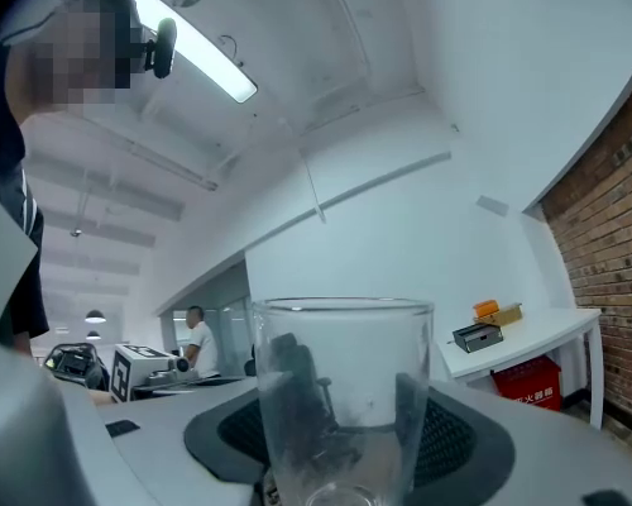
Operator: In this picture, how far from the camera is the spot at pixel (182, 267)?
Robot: 286.5 cm.
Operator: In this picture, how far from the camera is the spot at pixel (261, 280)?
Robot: 197.1 cm.
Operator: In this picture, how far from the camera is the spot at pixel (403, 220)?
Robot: 137.4 cm.
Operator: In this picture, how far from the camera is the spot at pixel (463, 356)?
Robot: 66.2 cm.
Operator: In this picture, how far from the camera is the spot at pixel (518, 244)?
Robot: 87.2 cm.
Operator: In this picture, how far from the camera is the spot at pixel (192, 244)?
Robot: 280.4 cm.
